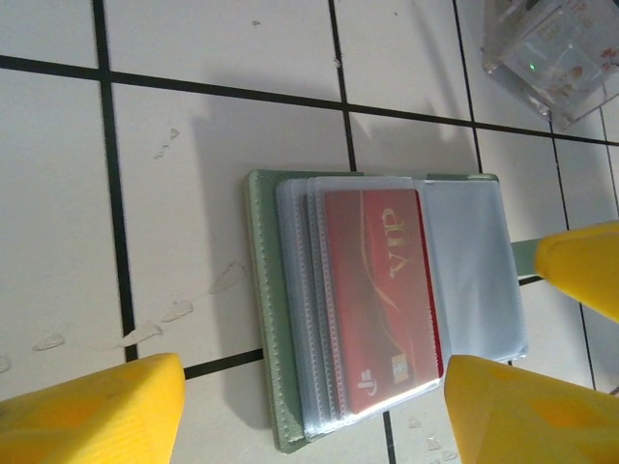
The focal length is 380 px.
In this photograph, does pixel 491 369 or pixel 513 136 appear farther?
pixel 513 136

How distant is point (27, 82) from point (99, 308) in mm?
70

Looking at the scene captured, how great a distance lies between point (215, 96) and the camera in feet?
0.470

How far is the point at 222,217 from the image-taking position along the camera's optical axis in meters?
0.140

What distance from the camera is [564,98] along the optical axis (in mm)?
270

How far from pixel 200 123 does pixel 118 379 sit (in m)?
0.094

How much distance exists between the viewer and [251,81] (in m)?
0.153

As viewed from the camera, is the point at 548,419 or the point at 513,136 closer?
the point at 548,419

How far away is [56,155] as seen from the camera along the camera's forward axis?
114mm

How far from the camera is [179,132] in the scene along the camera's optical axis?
0.135 m

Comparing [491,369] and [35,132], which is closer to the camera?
[491,369]

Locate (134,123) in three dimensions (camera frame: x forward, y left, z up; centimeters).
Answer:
(12.7, 5.8, 3.7)

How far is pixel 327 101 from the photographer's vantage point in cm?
17.2

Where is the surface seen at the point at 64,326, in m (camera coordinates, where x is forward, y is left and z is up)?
(0.110, 0.071, -0.027)

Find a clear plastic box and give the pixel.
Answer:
[556,43]

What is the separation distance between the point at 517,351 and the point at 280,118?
0.173 m

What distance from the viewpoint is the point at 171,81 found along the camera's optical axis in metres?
0.135

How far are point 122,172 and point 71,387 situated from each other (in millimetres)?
72

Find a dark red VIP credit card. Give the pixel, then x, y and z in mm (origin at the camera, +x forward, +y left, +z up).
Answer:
(379, 291), at (156, -29, -23)
